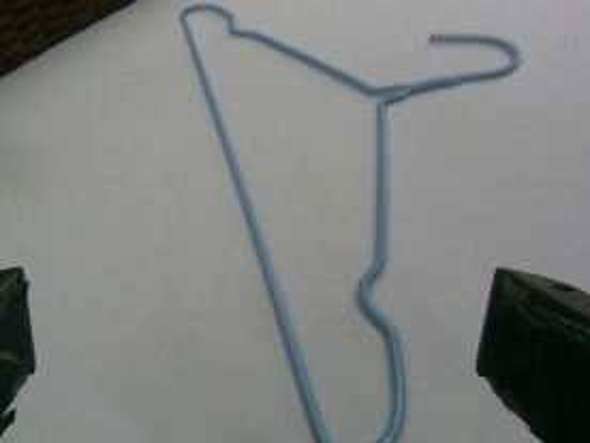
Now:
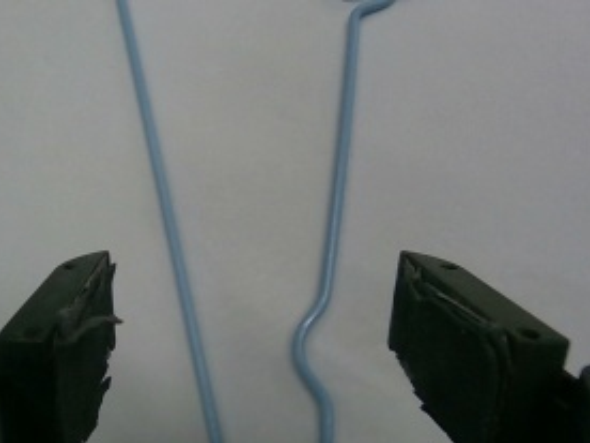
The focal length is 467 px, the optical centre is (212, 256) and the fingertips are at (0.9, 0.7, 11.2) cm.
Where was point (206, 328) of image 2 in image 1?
[284, 286]
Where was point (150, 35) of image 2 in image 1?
[232, 116]
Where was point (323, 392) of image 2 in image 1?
[390, 327]
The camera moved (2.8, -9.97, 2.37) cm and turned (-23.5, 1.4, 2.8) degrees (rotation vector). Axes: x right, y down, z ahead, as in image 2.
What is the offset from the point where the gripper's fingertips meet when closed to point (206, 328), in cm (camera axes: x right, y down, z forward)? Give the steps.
Match in image 1: (284, 286)
Lens distortion: small
Corrected for the turn = (284, 286) rotated by (23.5, -1.4, -2.8) degrees = (273, 84)
Parallax in y = 84 - 328 = -244 px
Pixels from centre = 84 - 256 = -172 px
Depth = (focal length * move down - pixels from centre * move ahead) / parallax = (467 * (-9.97) - (-172) * 2.37) / (-244) = (-4655.99 - (-407.64)) / (-244) = -4248.35 / (-244) = 17.4 cm
Right of the camera = (x - centre x) * depth / focal length = (206 - 212) * 17.4 / 467 = -0.2 cm
Down from the camera = (y - centre y) * depth / focal length = (328 - 256) * 17.4 / 467 = 2.7 cm
From the fingertips = (right, down, depth) - fingertips = (-0.2, 2.7, 17.4) - (0.9, 0.7, 11.2) = (-1.1, 2.0, 6.2) cm
Between the fingers? no
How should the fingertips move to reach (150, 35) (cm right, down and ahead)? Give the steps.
Match in image 1: (232, 116)
Lens distortion: small
Corrected for the turn = (232, 116) rotated by (23.5, -1.4, -2.8) degrees = (210, -139)
Parallax in y = -139 - 35 = -174 px
Pixels from centre = -139 - 256 = -395 px
Depth = (focal length * move down - pixels from centre * move ahead) / parallax = (467 * (-9.97) - (-395) * 2.37) / (-174) = (-4655.99 - (-936.15)) / (-174) = -3719.84 / (-174) = 21.4 cm
Right of the camera = (x - centre x) * depth / focal length = (150 - 212) * 21.4 / 467 = -2.8 cm
Down from the camera = (y - centre y) * depth / focal length = (35 - 256) * 21.4 / 467 = -10.1 cm
From the fingertips = (right, down, depth) - fingertips = (-2.8, -10.1, 21.4) - (0.9, 0.7, 11.2) = (-3.7, -10.8, 10.2) cm
Between the fingers? no
